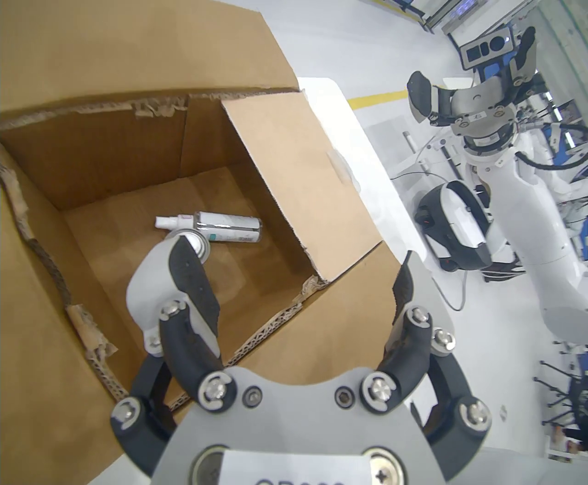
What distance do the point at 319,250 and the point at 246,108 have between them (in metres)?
0.17

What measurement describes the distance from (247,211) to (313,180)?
0.499 ft

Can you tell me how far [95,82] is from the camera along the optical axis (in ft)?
0.51

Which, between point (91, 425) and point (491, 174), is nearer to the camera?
point (91, 425)

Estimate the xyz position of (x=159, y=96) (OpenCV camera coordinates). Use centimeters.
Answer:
(-12.6, -13.2, 18.9)

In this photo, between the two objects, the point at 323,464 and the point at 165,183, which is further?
the point at 165,183

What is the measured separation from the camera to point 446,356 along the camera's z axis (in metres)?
0.08

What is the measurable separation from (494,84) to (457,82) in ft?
4.67

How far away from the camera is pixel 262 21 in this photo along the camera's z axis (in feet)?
0.89

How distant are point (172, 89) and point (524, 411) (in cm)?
368.6

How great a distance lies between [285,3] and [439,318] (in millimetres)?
2655

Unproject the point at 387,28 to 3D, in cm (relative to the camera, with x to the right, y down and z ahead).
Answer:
(117.4, -283.8, 269.6)

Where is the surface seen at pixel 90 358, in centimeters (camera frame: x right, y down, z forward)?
(-12.8, 7.1, 12.6)

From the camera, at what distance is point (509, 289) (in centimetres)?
250.0

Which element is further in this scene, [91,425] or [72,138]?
[72,138]

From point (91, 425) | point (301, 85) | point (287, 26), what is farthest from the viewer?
point (287, 26)

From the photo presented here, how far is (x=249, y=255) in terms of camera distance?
351 millimetres

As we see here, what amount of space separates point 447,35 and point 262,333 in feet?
21.19

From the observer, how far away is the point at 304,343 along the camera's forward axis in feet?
0.61

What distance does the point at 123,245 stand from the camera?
26.5 cm

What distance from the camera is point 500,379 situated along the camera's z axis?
1974 mm

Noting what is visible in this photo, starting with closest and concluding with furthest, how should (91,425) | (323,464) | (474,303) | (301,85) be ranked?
1. (323,464)
2. (91,425)
3. (301,85)
4. (474,303)

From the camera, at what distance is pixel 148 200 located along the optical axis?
29.2 cm
